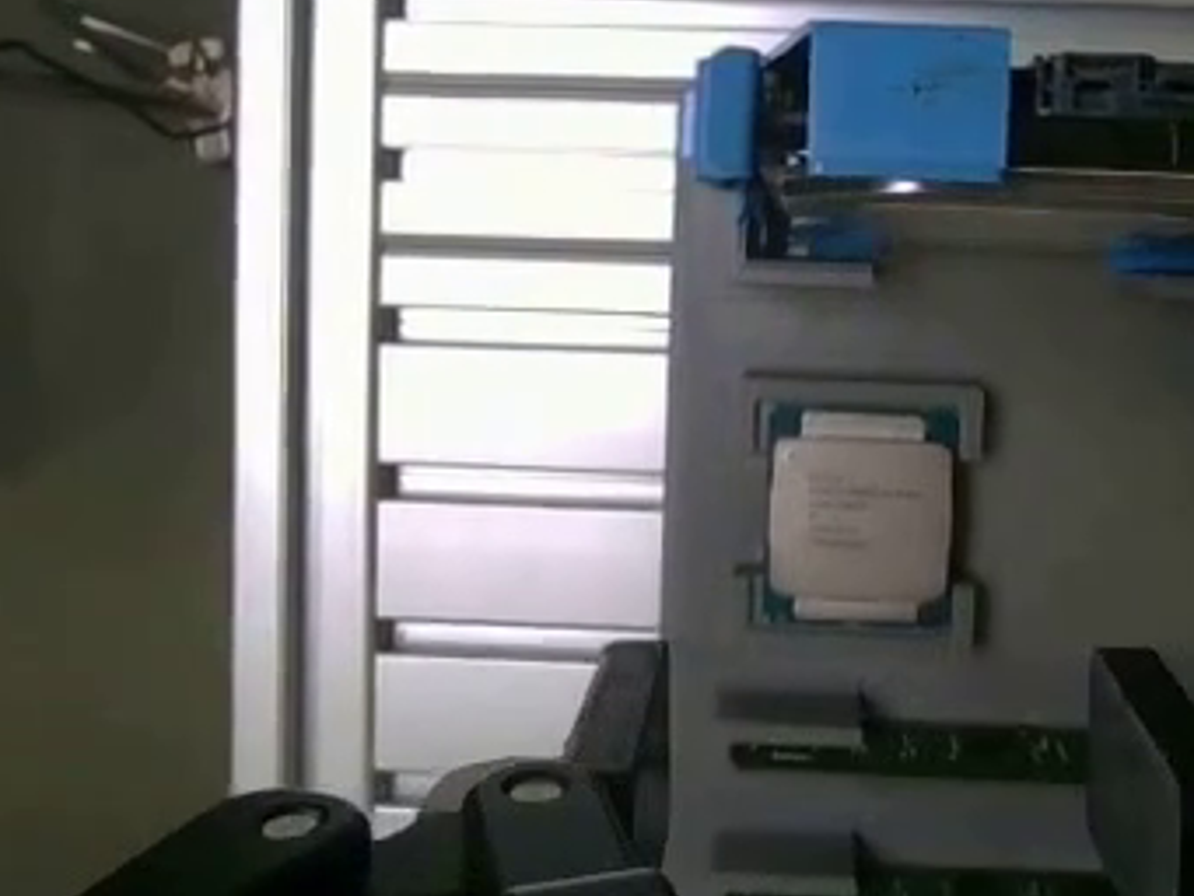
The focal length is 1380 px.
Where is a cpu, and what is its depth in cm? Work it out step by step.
Position in the image: (863, 509)
Edges: (857, 619), (865, 413)
Apparent size = sqrt((865 - 857)^2 + (619 - 413)^2) = 206 px
True size ≈ 4.8 cm
Depth = focal length * true size / apparent size = 1380 * 4.8 / 206 = 32.2 cm
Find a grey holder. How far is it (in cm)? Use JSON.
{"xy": [1118, 404], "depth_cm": 33.1}
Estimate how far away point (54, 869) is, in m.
1.208
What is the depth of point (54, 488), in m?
1.183
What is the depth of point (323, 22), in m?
0.344
